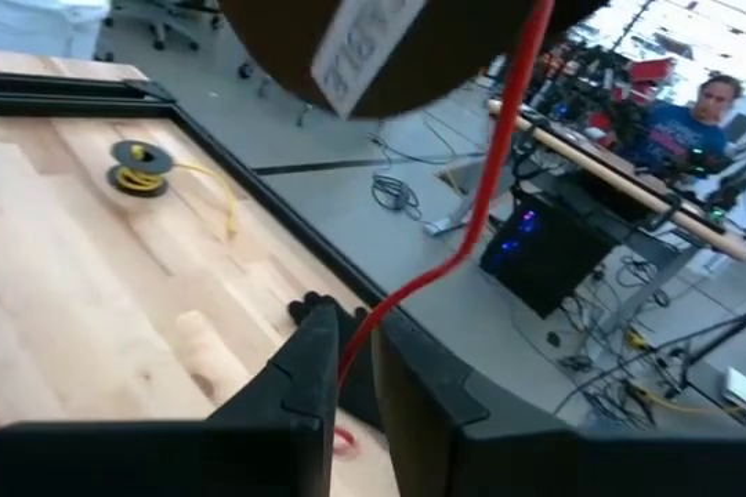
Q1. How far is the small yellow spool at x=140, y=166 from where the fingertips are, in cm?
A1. 44.2 cm.

